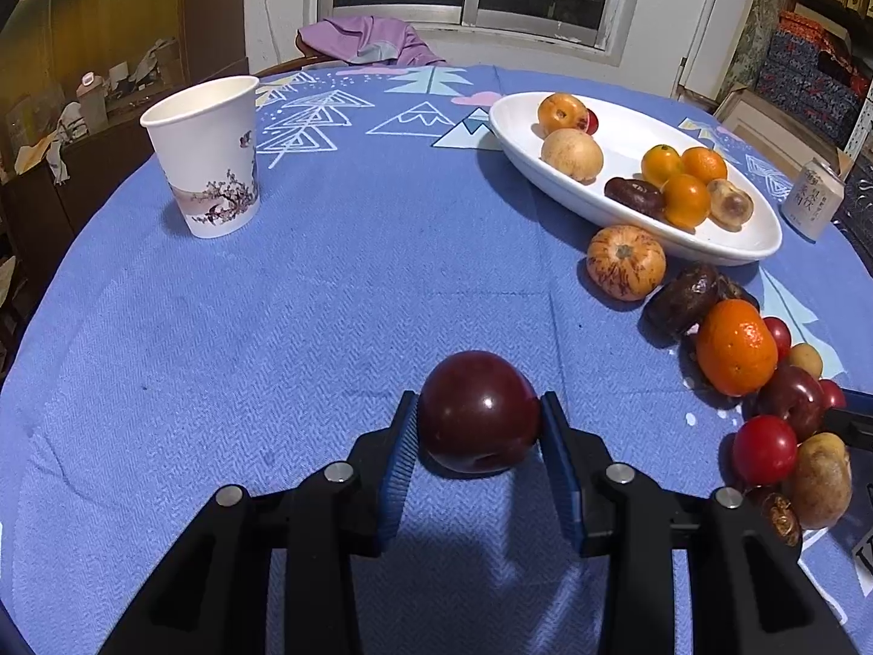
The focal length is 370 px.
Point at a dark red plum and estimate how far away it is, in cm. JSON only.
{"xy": [478, 427], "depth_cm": 10.0}
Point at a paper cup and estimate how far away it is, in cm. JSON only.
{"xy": [206, 155], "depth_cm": 14.2}
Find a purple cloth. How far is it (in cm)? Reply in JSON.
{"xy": [369, 37], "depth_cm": 77.9}
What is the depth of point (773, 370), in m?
0.132
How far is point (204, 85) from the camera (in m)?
0.152
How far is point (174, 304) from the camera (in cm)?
14.2
